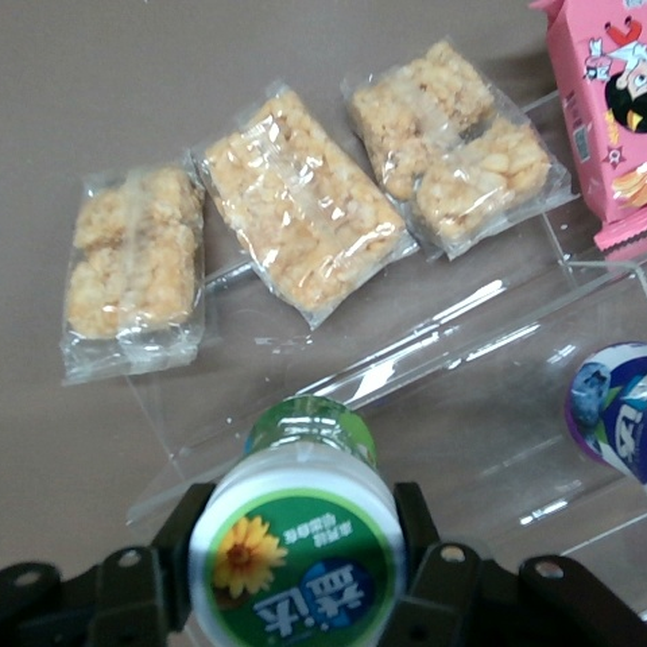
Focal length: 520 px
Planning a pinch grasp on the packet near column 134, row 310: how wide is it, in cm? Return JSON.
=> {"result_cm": 6.6}
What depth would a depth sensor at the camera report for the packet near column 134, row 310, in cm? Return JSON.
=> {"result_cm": 24.1}
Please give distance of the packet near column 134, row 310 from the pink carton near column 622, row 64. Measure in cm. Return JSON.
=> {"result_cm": 24.1}
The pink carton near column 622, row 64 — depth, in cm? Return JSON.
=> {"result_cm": 21.9}
